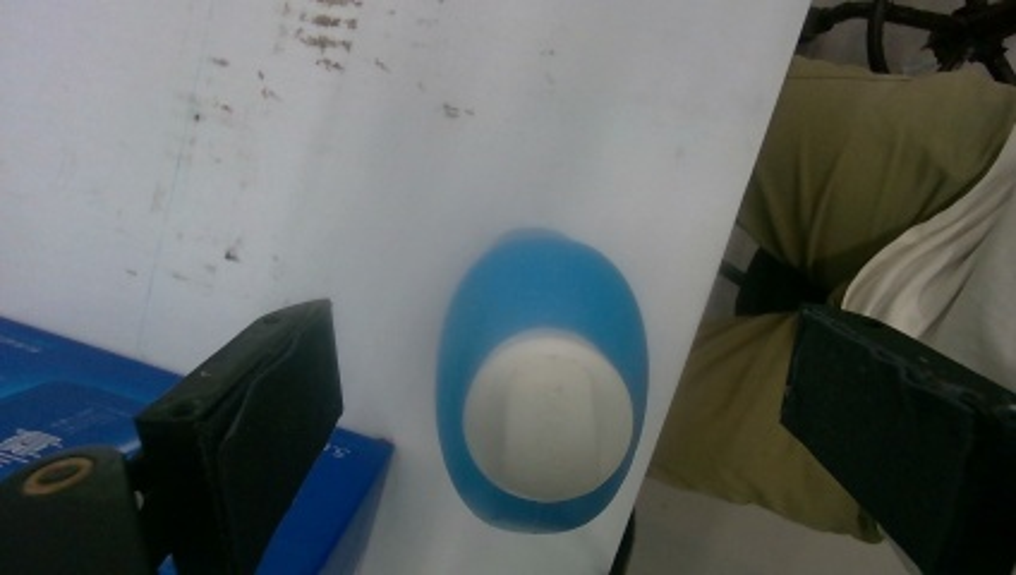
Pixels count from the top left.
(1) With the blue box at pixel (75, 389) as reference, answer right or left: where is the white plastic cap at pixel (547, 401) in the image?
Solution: right
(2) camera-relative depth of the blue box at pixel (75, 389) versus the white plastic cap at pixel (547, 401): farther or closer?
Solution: farther
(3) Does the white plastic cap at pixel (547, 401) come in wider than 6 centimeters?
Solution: no
